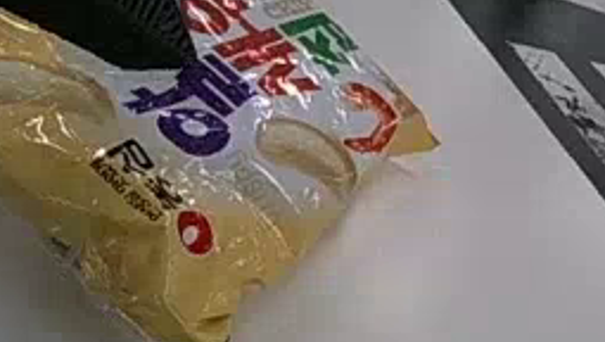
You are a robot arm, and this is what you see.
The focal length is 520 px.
Compute the norm of the vector from the point at (587, 317) to the point at (330, 286). Report lengths in centimetres.

18.4 cm

Straight-line distance, the point at (601, 191) to the point at (449, 62), in centimetres?

183.2 cm

How far away from the viewer does the point at (449, 62) sit, in centimetres?

50.0 cm

Which one is deeper in the image, the point at (330, 286) or the point at (594, 167)?

the point at (594, 167)

So how far away from us is the point at (338, 340) in this picture, in centimetres?

24.7 cm

Judging from the image, how far is the point at (594, 167) from the point at (537, 226), in centimetres?

204.4 cm

